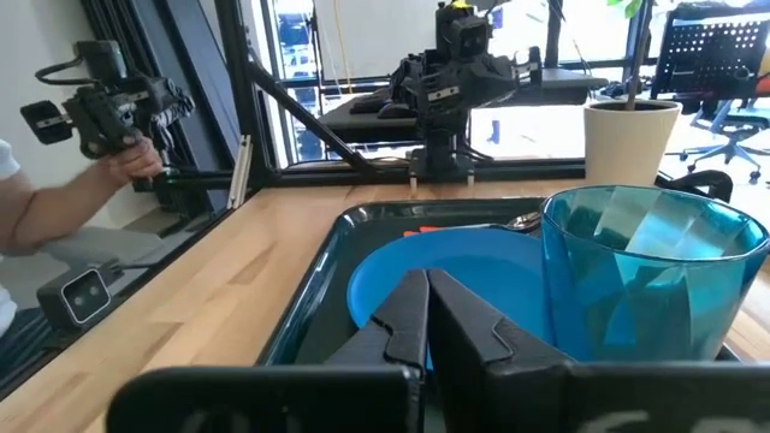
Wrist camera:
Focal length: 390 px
| side shift to align with the cup at pixel (691, 242) (m; use signs: + is left) | -0.129 |
| the plate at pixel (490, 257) lateral side relative to the gripper | right |
| axial distance tip to the plate (m) | 0.300 |
| the cup at pixel (691, 242) approach depth from the jaw tips (m) | 0.070 |
